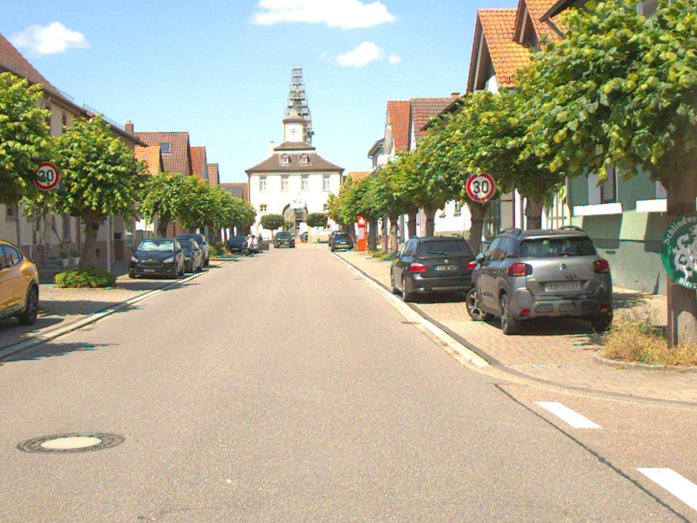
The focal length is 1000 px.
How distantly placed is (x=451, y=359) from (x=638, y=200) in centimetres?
1183

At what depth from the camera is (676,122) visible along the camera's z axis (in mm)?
11502

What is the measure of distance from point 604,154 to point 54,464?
26.4 ft

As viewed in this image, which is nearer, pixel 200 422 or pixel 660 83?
pixel 200 422

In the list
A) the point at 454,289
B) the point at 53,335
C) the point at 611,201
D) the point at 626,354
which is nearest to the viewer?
the point at 626,354

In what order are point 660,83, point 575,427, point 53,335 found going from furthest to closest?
point 53,335, point 660,83, point 575,427

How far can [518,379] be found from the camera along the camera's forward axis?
1157 cm

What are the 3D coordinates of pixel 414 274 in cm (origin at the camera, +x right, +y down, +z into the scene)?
(152, 28, 2321)

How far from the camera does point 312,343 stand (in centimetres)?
1507

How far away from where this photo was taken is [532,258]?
51.9ft

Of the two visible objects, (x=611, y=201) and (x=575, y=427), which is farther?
(x=611, y=201)

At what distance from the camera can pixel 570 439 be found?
7.77 meters

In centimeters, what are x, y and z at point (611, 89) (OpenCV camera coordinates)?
(301, -187, 1151)

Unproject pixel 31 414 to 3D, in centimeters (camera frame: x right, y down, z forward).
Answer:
(-281, 129, 886)

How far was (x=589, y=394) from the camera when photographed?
34.5ft

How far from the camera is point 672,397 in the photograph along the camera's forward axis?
10.2 m

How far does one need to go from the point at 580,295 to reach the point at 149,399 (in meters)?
8.25

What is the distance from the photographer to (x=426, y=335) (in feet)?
55.9

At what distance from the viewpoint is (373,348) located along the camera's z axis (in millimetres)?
14624

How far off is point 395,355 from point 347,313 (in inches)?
282

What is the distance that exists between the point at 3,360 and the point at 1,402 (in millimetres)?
4482

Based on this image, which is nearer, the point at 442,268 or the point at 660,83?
the point at 660,83

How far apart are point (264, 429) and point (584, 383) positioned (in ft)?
15.2
